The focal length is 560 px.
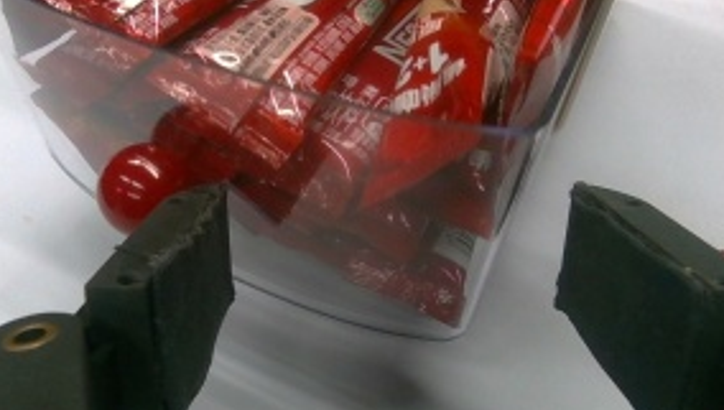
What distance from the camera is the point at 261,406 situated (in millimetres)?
129

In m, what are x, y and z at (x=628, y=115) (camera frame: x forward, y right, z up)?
(0.212, 0.101, 0.034)

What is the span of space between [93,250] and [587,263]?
13.0 centimetres

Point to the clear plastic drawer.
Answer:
(317, 283)

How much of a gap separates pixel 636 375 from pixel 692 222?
0.118m

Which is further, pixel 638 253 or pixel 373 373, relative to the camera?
pixel 373 373

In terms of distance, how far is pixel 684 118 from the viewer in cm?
21.4

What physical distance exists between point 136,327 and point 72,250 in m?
0.106

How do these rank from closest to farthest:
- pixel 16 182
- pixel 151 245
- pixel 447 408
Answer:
pixel 151 245 → pixel 447 408 → pixel 16 182

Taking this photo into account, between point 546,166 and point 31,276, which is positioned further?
point 546,166

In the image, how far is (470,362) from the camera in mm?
140

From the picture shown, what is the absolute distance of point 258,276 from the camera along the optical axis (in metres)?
0.144

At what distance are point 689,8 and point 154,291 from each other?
0.302 metres

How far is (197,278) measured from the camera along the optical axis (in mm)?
78

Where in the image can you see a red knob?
(136,182)

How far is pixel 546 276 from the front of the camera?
0.159m

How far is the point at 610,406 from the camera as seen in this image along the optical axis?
5.32 inches

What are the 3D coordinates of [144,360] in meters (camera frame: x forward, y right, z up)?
(0.067, -0.026, -0.019)

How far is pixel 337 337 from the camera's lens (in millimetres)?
143
